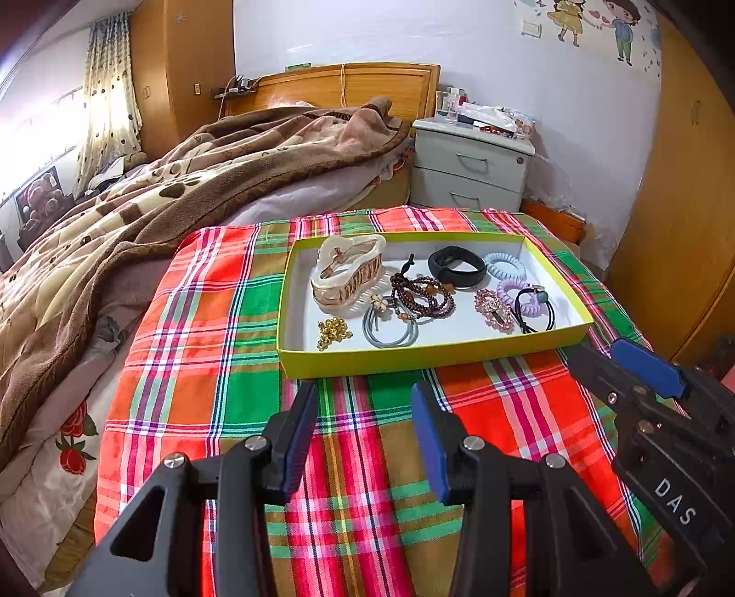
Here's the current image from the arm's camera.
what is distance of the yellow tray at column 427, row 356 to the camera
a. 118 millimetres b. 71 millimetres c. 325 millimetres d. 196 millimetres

d.

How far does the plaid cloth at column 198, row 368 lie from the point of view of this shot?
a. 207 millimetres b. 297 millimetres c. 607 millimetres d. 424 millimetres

a.

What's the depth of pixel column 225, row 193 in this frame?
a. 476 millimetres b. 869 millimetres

a.

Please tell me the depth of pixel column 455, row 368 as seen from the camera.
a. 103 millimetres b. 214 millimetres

b.

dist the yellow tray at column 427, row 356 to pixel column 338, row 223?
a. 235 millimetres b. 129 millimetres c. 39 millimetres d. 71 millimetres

a.

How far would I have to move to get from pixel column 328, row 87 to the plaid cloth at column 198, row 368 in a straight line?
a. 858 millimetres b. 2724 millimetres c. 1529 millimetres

c.

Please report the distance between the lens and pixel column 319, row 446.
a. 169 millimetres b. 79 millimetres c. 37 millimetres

a.

